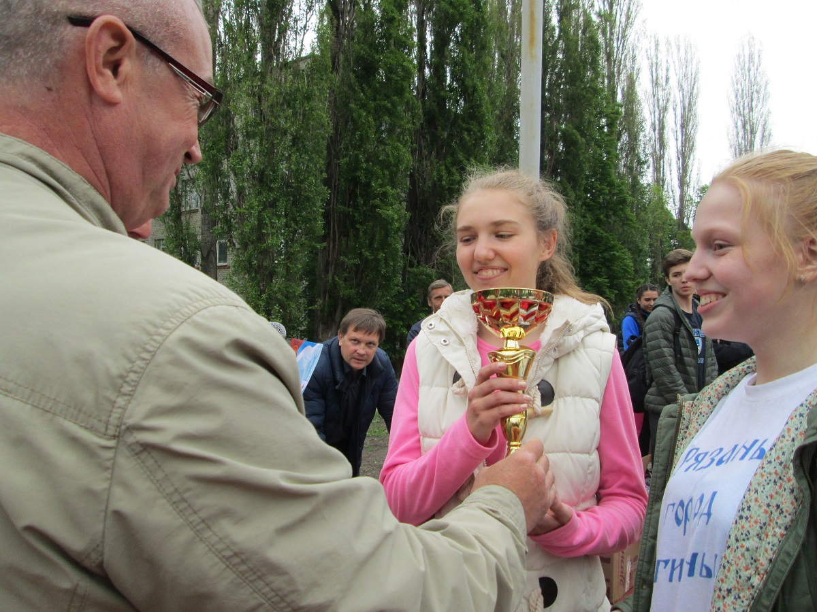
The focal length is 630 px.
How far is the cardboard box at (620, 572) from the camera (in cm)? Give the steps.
Edges: (639, 540), (611, 603)
Physical size ≈ 29.2 cm
Apparent size = √((639 − 611)² + (603 − 540)²) = 69 px
Depth = focal length × physical size ÷ apparent size = 630 × 29.2 ÷ 69 = 266.6 cm
